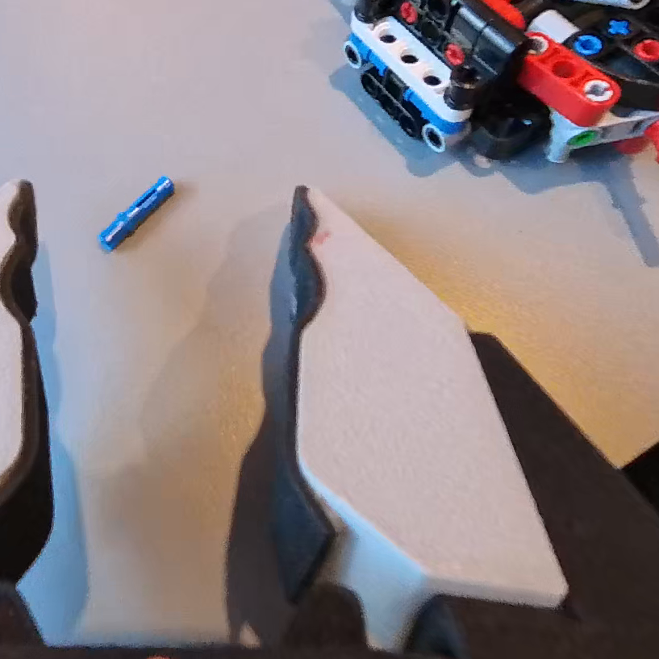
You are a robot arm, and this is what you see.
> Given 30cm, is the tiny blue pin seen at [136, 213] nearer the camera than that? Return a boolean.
True
